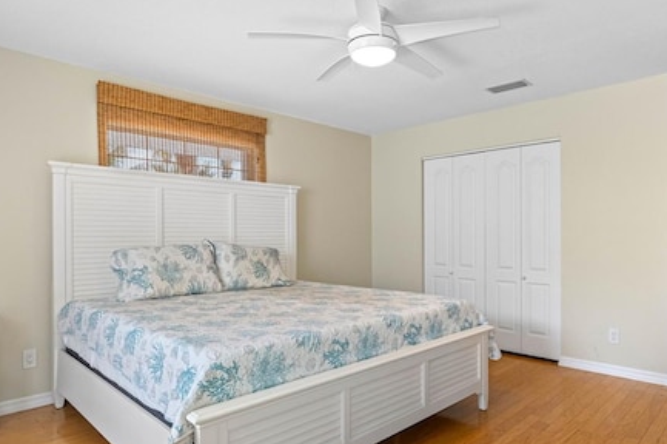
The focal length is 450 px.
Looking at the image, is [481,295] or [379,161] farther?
[379,161]

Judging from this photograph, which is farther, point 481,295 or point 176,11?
point 481,295

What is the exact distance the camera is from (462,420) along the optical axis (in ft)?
8.98

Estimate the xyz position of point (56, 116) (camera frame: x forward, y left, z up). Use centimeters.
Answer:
(333, 192, 73)

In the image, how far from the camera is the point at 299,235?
4763mm

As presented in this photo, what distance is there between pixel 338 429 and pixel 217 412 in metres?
0.66

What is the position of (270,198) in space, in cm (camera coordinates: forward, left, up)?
(434, 59, 22)

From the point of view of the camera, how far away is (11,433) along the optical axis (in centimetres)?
273

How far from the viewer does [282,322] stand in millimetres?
2209

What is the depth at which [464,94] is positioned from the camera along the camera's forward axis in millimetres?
3927

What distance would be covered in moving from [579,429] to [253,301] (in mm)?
2161

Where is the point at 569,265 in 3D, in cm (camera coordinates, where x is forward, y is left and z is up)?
(379, -208, -39)

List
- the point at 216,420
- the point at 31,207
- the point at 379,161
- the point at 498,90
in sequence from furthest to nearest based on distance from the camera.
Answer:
1. the point at 379,161
2. the point at 498,90
3. the point at 31,207
4. the point at 216,420

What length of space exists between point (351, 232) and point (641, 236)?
115 inches

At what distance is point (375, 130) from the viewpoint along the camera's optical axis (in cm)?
530

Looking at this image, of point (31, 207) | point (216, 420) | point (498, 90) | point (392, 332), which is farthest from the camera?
point (498, 90)

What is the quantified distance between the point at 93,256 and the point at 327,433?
2.25m

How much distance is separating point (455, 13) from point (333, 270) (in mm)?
3182

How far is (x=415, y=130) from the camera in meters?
5.11

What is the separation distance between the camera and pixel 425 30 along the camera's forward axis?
2213 millimetres

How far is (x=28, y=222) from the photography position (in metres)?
3.19

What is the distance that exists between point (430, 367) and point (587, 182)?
235cm

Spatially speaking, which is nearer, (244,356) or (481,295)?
(244,356)
